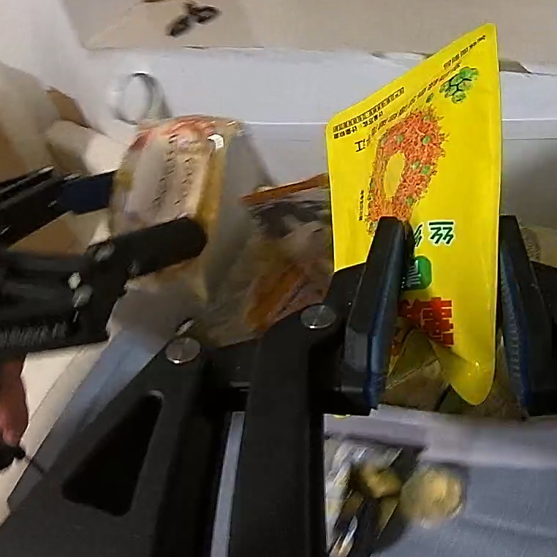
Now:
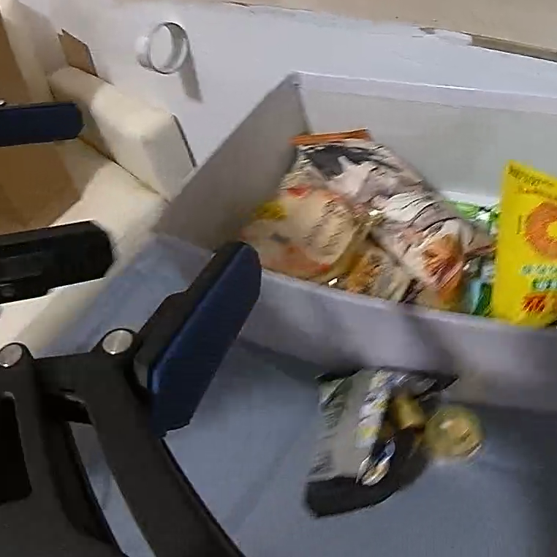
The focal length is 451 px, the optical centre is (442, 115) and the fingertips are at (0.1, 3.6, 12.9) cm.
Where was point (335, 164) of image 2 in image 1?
[282, 225]
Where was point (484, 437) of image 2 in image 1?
[468, 493]
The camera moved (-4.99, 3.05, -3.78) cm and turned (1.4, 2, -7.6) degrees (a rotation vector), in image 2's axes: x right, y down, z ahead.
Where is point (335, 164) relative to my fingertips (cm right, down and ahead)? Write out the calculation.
Same point in image 1: (282, 225)
Lens distortion: too large to triangulate
Depth ≈ 32.9 cm
Right of the camera ≈ -8.1 cm
Down from the camera ≈ 3.7 cm
From the fingertips = (right, down, depth) - fingertips = (-8.1, 3.7, 32.9) - (0.1, 3.6, 12.9) = (-8.2, 0.1, 20.0) cm
If I closed now, would that point be between the fingertips? no
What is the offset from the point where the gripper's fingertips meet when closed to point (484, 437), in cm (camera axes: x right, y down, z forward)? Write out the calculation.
Same point in image 1: (468, 493)
Lens distortion: too large to triangulate
Depth ≈ 23.6 cm
Right of the camera ≈ 2.7 cm
Down from the camera ≈ 20.9 cm
From the fingertips = (right, down, depth) - fingertips = (2.7, 20.9, 23.6) - (0.1, 3.6, 12.9) = (2.6, 17.3, 10.7) cm
If I closed now, would that point be between the fingertips? no
